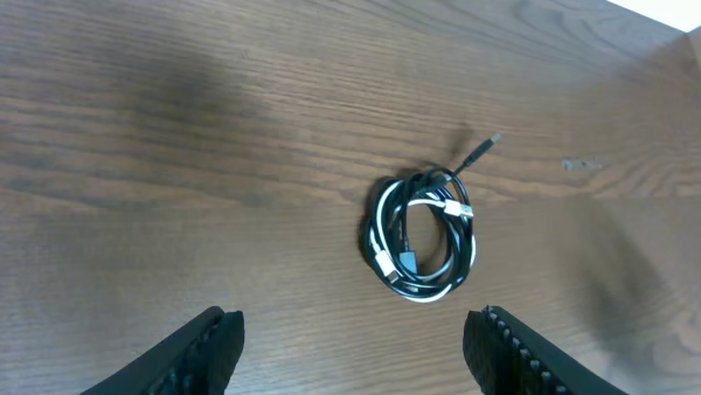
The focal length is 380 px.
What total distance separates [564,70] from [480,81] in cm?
17.5

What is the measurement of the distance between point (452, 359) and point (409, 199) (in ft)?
0.461

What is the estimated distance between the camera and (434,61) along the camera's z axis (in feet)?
1.312

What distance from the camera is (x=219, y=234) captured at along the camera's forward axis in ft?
0.862

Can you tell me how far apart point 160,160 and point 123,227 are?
5.0 cm

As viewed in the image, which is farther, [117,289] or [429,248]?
[429,248]

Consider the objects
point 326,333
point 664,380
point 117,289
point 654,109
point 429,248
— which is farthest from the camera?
point 654,109

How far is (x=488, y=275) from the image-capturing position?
1.183 ft

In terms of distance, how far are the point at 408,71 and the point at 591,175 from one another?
0.939 ft

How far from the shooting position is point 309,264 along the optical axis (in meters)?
0.286

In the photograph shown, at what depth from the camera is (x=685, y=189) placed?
1.915 feet

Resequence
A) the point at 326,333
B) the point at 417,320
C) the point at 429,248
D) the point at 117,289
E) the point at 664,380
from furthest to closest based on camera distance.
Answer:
the point at 664,380
the point at 429,248
the point at 417,320
the point at 326,333
the point at 117,289

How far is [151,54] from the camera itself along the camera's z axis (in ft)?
0.894

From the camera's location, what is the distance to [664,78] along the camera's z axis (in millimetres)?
656

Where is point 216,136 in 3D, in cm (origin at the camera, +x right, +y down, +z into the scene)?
(-9.8, -4.5, 27.9)

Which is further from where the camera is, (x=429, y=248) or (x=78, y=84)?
(x=429, y=248)

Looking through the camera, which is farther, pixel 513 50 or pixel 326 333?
pixel 513 50

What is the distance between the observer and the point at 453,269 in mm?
321

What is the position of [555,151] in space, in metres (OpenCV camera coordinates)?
(0.250, -0.056, 0.455)

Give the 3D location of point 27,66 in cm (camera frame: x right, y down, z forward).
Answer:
(-20.2, -8.2, 23.8)

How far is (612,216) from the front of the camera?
0.476 m

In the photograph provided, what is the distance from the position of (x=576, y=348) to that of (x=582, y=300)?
0.173 feet

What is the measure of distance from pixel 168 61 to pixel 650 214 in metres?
0.615
